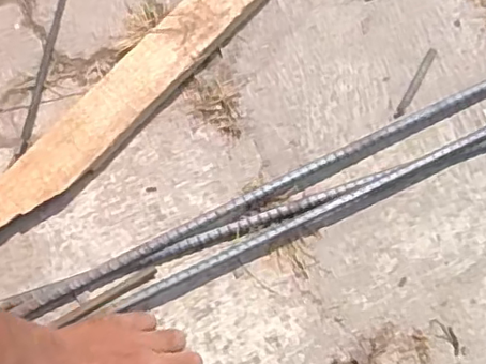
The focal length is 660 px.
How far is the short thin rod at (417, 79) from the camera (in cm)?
68.8
